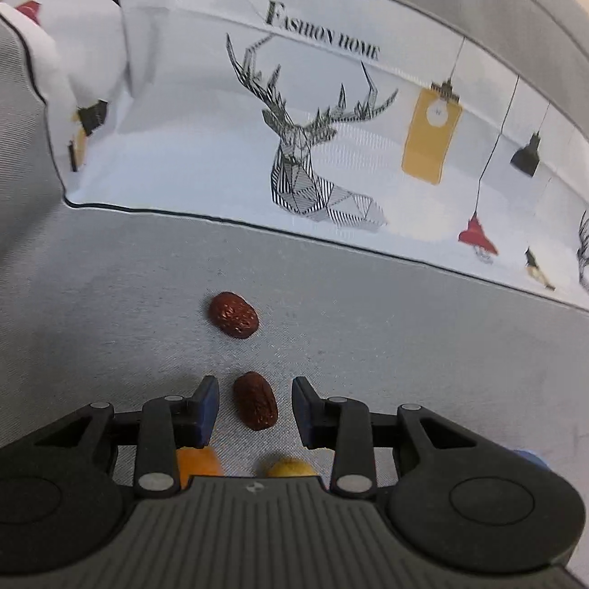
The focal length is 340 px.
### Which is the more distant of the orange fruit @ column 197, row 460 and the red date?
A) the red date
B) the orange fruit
A

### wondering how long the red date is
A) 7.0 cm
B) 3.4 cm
B

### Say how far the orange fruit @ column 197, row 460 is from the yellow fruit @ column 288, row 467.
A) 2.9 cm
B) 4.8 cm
B

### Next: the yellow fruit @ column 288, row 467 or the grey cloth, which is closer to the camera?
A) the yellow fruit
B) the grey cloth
A

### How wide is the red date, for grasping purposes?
2.3 cm

